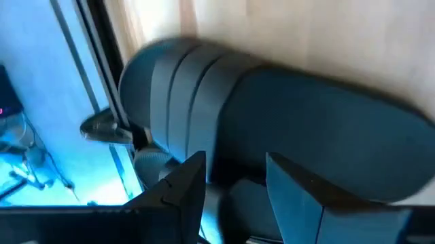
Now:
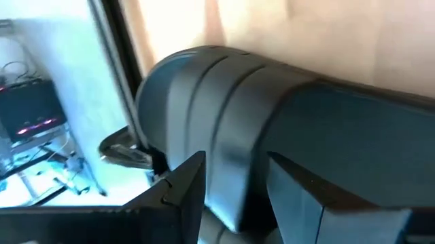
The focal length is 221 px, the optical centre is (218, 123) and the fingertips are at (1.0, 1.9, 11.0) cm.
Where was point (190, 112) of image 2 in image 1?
[170, 92]
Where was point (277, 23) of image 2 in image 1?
[239, 18]
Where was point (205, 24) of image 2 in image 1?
[180, 16]
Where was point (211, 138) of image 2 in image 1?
[188, 115]
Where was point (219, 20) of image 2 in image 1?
[193, 13]
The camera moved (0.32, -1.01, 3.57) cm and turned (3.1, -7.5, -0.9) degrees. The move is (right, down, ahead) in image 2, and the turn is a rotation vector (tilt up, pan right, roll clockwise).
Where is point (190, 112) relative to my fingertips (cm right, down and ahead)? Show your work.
In image 1: (170, 92)
Lens distortion: small, but the parallax is too slight for a reliable depth
Depth by eye ≈ 12.9 cm
Right of the camera = (x - centre x) · depth / focal length = (190 - 218) · 12.9 / 221 = -1.6 cm
Down from the camera = (y - centre y) · depth / focal length = (112 - 123) · 12.9 / 221 = -0.6 cm
From the fingertips = (right, down, depth) - fingertips = (-1.6, -0.6, 12.9) - (1.0, 1.9, 11.0) = (-2.6, -2.5, 1.9) cm
Between the fingers? no
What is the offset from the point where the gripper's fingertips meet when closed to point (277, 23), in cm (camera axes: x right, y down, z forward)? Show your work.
In image 1: (239, 18)
Lens distortion: small
With the camera's turn undone = (239, 18) rotated by (-3.1, 7.5, 0.9) degrees = (269, 31)
Shift in x = 269 - 277 = -8 px, too small to triangulate
Depth by eye ≈ 13.1 cm
Right of the camera = (x - centre x) · depth / focal length = (277 - 218) · 13.1 / 221 = 3.5 cm
Down from the camera = (y - centre y) · depth / focal length = (23 - 123) · 13.1 / 221 = -5.9 cm
From the fingertips = (right, down, depth) - fingertips = (3.5, -5.9, 13.1) - (1.0, 1.9, 11.0) = (2.5, -7.8, 2.1) cm
Between the fingers? no
